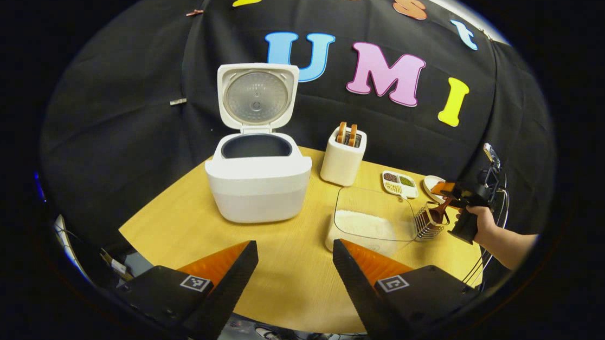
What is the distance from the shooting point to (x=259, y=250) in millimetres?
349

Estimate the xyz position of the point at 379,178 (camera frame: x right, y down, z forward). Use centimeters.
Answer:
(32.1, 4.1, 66.9)

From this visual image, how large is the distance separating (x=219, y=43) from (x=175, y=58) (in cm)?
26.3

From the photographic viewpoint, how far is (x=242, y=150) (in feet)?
1.65

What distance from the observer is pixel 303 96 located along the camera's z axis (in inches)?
28.55

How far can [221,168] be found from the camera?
0.987 ft

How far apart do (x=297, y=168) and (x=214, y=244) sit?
0.936 feet

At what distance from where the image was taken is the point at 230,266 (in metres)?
0.10

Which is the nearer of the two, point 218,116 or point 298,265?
point 298,265

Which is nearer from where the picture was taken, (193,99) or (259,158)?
(259,158)

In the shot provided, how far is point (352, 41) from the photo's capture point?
530mm

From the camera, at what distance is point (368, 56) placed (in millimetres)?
553

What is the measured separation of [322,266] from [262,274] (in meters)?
0.13

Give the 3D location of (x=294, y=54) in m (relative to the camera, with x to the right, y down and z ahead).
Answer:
(-0.030, -0.589, 0.615)

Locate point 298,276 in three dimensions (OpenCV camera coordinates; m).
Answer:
(-0.005, 0.259, 0.303)

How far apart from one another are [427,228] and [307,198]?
388 millimetres

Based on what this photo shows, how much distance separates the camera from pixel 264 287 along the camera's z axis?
0.27 meters

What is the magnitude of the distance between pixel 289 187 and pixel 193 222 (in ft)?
0.95

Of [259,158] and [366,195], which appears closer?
[259,158]

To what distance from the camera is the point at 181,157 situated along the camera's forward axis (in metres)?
0.85

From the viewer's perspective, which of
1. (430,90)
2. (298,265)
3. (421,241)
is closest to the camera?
(298,265)

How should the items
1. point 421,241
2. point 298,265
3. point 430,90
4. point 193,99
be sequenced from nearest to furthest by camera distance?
1. point 298,265
2. point 421,241
3. point 430,90
4. point 193,99

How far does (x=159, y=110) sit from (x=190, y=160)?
0.42m
